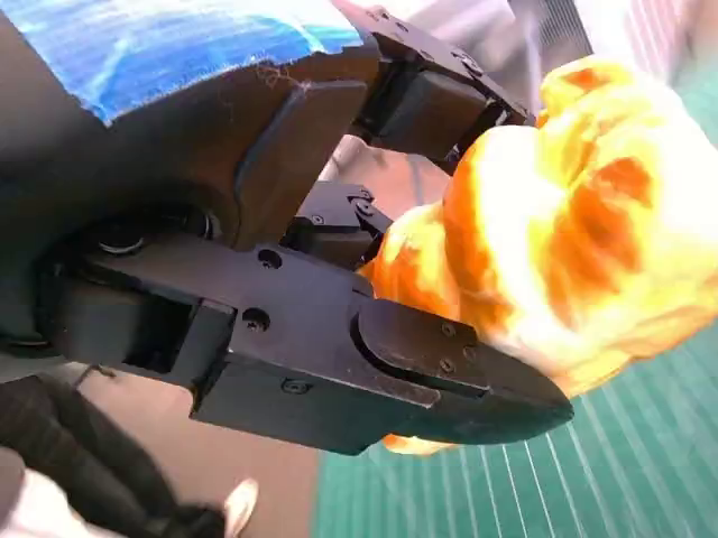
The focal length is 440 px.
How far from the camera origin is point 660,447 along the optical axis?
0.147 m

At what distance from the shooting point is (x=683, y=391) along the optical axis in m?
0.155

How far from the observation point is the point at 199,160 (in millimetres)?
60

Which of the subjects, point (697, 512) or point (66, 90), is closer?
point (66, 90)

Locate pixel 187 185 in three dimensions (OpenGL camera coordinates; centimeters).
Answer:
(-2.4, 1.2, -6.2)

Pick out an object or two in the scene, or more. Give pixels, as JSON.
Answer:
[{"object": "roll", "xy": [561, 258]}]

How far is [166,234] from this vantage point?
0.208 ft

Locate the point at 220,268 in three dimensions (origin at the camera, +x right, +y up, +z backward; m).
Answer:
(-0.020, 0.001, -0.065)

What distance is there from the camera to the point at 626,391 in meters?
0.167

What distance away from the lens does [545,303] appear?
0.292 feet

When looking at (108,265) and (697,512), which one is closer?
(108,265)

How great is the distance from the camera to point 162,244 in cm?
6.2

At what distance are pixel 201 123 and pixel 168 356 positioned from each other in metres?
0.035

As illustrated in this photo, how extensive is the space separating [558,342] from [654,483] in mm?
94

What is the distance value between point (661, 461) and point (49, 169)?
182 millimetres

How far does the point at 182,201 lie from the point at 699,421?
17.3 centimetres

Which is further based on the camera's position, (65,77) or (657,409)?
(657,409)

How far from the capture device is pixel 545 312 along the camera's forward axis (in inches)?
3.51
